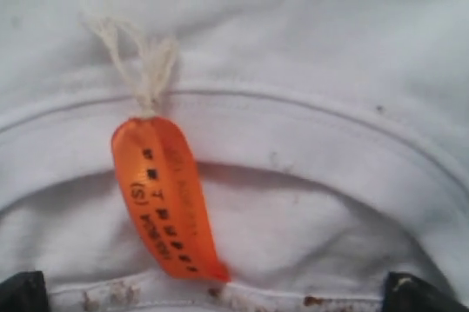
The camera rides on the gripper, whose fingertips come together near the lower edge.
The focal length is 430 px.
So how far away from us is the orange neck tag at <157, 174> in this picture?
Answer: 3.8 in
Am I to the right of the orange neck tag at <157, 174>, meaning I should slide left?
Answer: Yes
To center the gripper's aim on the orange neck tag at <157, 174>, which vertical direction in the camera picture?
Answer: Up
